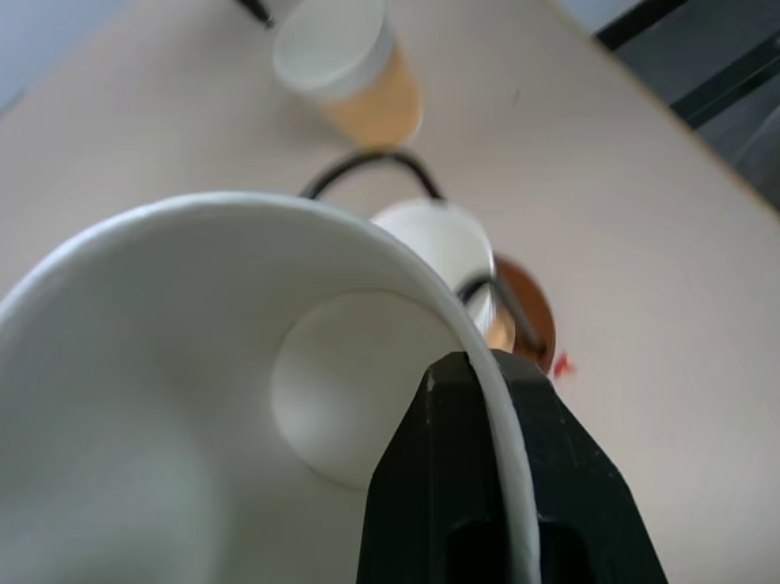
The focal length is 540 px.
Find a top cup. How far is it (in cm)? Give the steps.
Pixel: (339, 57)
Edges: (300, 93), (400, 52)
Apparent size = √((400 − 300)² + (93 − 52)²) = 108 px
Actual size ≈ 6.4 cm
Depth = focal length × actual size / apparent size = 540 × 6.4 / 108 = 32.0 cm
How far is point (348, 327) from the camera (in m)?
0.12
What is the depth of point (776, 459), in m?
0.24
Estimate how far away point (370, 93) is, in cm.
32.1
